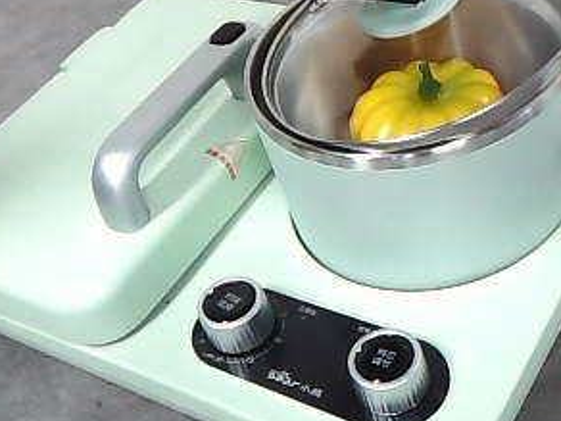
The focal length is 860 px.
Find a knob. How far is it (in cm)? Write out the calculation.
Location: (235, 312)
Endpoints: (219, 281), (253, 348)
Size in the image = √((253 - 219)² + (348 - 281)²) = 75 px
Physical size ≈ 3.8 cm
Depth = focal length · physical size / size in the image = 860 · 3.8 / 75 = 43.6 cm
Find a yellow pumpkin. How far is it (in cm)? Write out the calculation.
Location: (417, 97)
Endpoints: (351, 119), (489, 72)
Size in the image = √((489 - 351)² + (119 - 72)²) = 146 px
Physical size ≈ 7.3 cm
Depth = focal length · physical size / size in the image = 860 · 7.3 / 146 = 43.0 cm
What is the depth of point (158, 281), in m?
0.439
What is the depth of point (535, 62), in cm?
40.9
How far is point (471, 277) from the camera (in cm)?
41.4
